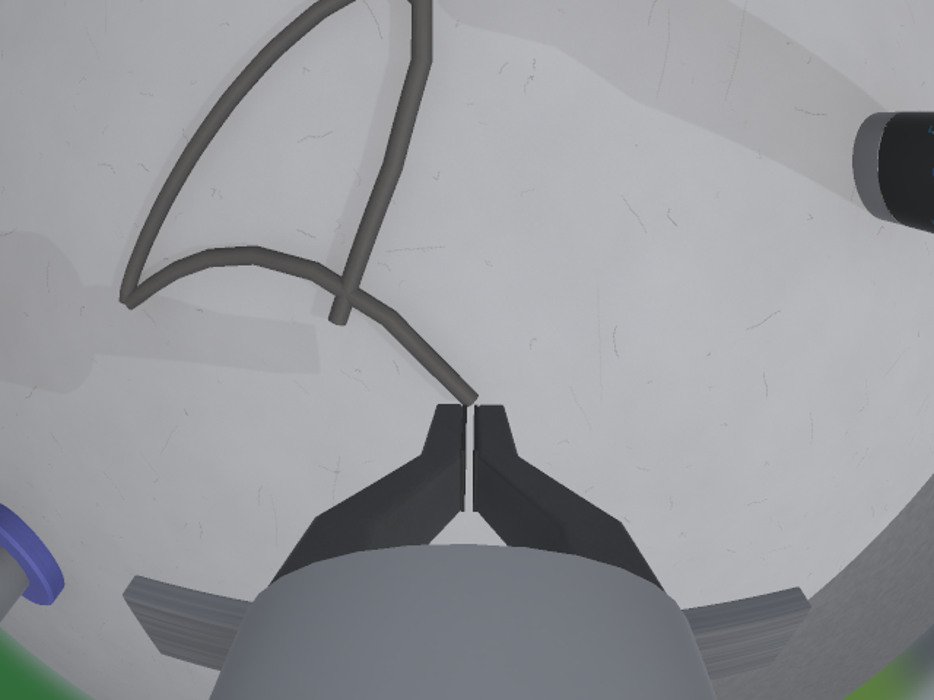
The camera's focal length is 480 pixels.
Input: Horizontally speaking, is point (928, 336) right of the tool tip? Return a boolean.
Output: true
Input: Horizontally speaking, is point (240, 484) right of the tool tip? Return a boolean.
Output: false
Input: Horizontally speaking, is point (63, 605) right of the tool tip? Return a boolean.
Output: false
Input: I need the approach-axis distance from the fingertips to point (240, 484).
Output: approximately 4.1 cm
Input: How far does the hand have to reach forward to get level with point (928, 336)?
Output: approximately 4.5 cm
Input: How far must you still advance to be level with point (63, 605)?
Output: approximately 3.7 cm
